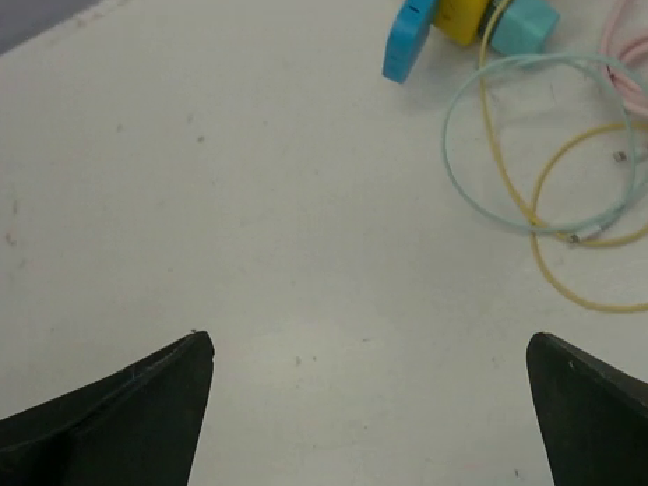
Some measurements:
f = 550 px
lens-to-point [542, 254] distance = 37.2cm
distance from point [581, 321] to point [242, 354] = 27.0cm
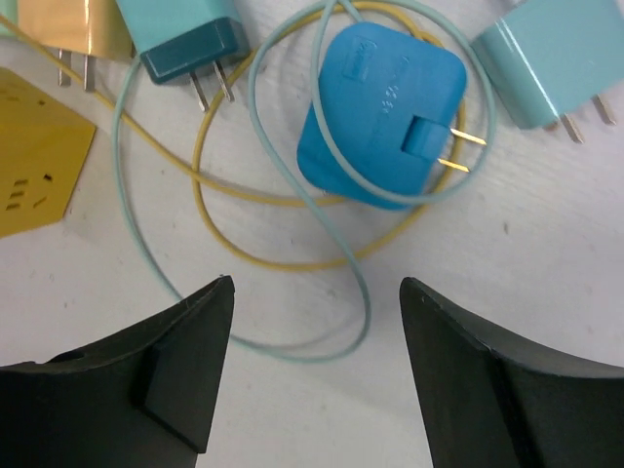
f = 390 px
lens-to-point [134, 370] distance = 7.0cm
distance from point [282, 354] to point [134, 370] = 14.9cm
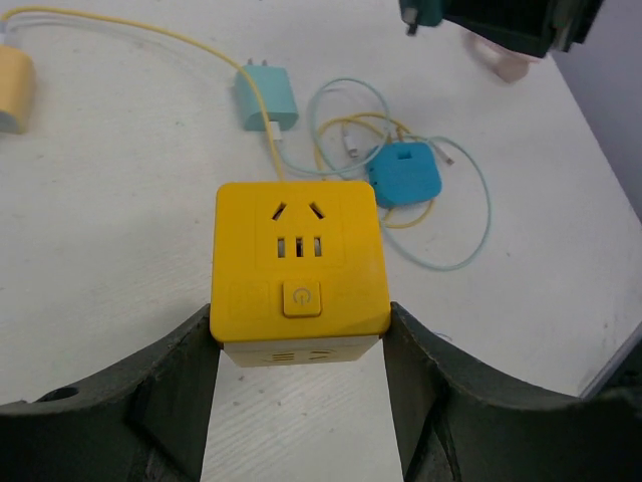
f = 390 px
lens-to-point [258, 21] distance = 34.9cm
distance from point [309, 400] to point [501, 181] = 32.8cm
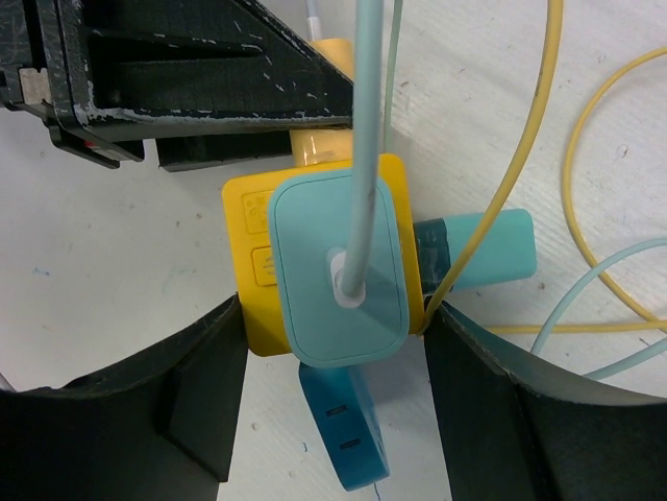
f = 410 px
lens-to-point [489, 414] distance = 8.4cm
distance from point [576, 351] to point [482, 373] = 11.6cm
